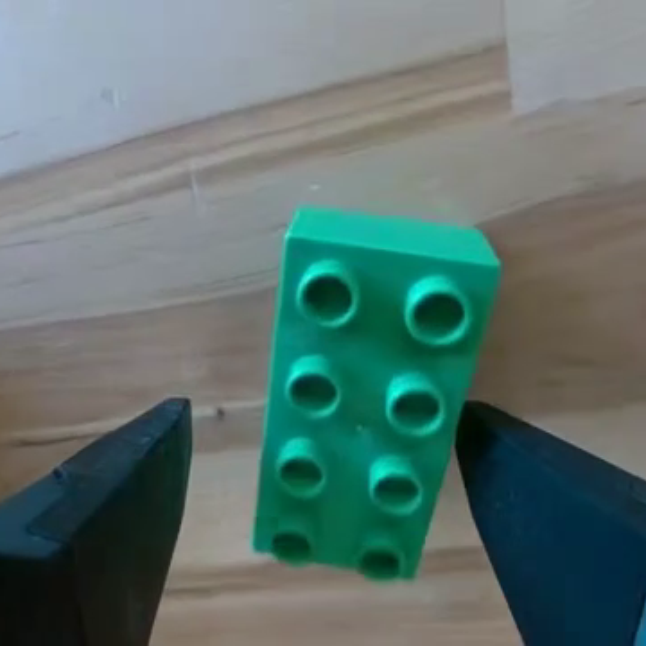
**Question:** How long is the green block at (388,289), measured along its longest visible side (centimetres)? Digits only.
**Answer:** 6.3

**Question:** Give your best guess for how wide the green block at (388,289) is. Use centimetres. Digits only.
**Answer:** 2.9

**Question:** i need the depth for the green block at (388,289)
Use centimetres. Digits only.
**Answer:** 8.3

